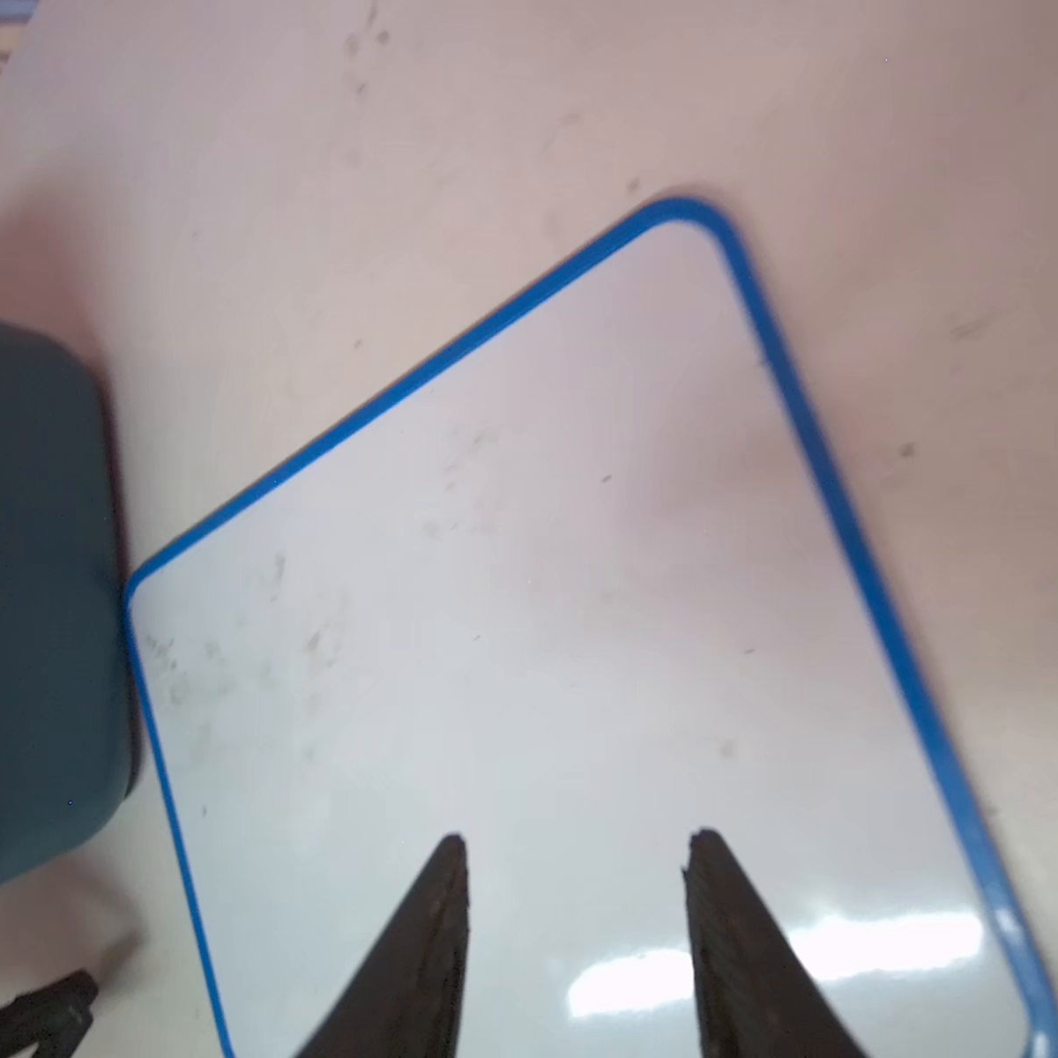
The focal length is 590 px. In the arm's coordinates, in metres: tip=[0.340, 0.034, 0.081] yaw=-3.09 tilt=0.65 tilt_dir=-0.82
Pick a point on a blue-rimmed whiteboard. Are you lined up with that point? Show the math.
Blue-rimmed whiteboard: at (538, 626)
Going straight down, the gripper lands at: (707, 733)
Offset right in the image ≈ -0.053 m
Offset up in the image ≈ 0.024 m
Image right, in the arm's axes = (cos(yaw), sin(yaw)) = (cos(-3.09), sin(-3.09)) = (-0.999, -0.052)
Image up, in the arm's axes = (-sin(yaw), cos(yaw)) = (0.052, -0.999)
Move = offset right * image right + offset up * image up = -0.053 * (-0.999, -0.052) + 0.024 * (0.052, -0.999) = (0.054, -0.021) m
Target = tip + move = (0.340, 0.034) + (0.054, -0.021) = (0.394, 0.013) m
Distance to move = sqrt(0.054^2 + (-0.021)^2) = 0.058 m
Lined up (within 0.02 m)? 0.058 >= 0.02, so no
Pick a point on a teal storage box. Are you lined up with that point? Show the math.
Teal storage box: at (9, 479)
Going straight down, the gripper lands at: (707, 733)
Offset right in the image ≈ -0.277 m
Offset up in the image ≈ 0.070 m
Image right, in the arm's axes = (cos(yaw), sin(yaw)) = (cos(-3.09), sin(-3.09)) = (-0.999, -0.052)
Image up, in the arm's axes = (-sin(yaw), cos(yaw)) = (0.052, -0.999)
Move = offset right * image right + offset up * image up = -0.277 * (-0.999, -0.052) + 0.070 * (0.052, -0.999) = (0.280, -0.056) m
Target = tip + move = (0.340, 0.034) + (0.280, -0.056) = (0.620, -0.022) m
Distance to move = sqrt(0.280^2 + (-0.056)^2) = 0.286 m
Lined up (within 0.02 m)? 0.286 >= 0.02, so no
